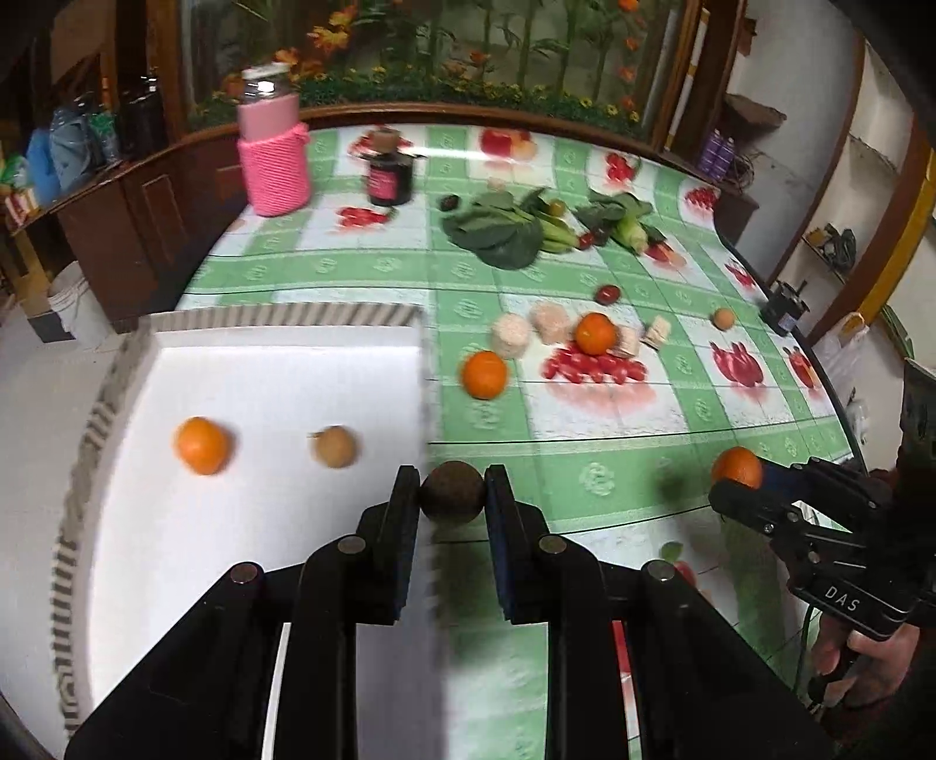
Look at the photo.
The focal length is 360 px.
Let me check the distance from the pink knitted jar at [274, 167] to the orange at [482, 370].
roughly 0.323 metres
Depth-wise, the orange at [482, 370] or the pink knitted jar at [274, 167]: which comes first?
the orange
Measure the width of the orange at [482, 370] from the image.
roughly 0.029 metres
